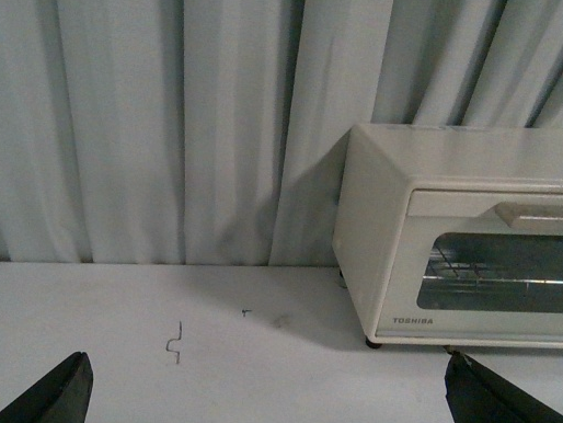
Input: How far forward must the end effector still travel before its fingertips draw even with the scratched beige handle, in metres? Tell me briefly.
Output: Approximately 0.244 meters.
Input: How far does the scratched beige handle sit to either side of the jaws, in metres? Tell me briefly.
Output: For the scratched beige handle: 0.235 meters to the right.
